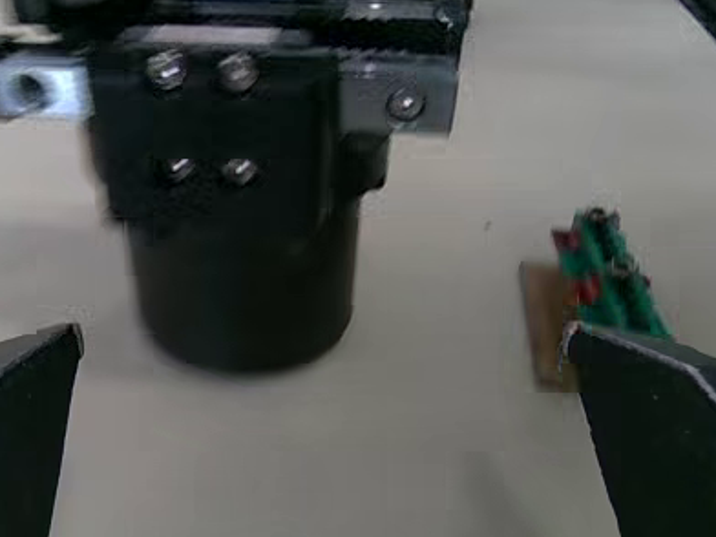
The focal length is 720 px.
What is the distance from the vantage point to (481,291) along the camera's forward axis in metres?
0.170

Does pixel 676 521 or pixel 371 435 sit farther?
pixel 371 435

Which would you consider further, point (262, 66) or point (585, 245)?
point (585, 245)

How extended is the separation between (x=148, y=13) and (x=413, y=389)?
0.276 ft

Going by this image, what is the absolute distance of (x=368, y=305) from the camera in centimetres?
16.4

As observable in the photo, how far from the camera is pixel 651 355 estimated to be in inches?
3.39

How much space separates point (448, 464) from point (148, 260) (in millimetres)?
66

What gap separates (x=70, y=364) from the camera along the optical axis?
9.4 centimetres

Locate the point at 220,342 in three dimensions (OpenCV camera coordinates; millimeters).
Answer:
(-27, 14, 138)

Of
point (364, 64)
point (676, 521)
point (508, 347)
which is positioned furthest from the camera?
point (508, 347)

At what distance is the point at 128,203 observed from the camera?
115 millimetres

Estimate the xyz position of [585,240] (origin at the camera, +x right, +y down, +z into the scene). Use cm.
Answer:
(4.9, -0.6, 16.5)

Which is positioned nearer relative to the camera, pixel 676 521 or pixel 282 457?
pixel 676 521

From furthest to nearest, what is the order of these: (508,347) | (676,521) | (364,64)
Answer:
1. (508,347)
2. (364,64)
3. (676,521)

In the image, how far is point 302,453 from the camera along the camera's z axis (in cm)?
12.8

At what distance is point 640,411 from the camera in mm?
88

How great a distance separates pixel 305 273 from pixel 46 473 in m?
0.062

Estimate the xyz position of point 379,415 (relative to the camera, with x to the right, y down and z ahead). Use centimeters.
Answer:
(0.4, 2.8, 13.7)

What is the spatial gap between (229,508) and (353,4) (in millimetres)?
84

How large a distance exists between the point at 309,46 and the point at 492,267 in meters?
0.087

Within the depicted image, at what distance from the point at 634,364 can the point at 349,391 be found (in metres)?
0.064

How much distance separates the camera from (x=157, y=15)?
11.8 centimetres

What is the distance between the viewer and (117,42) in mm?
107
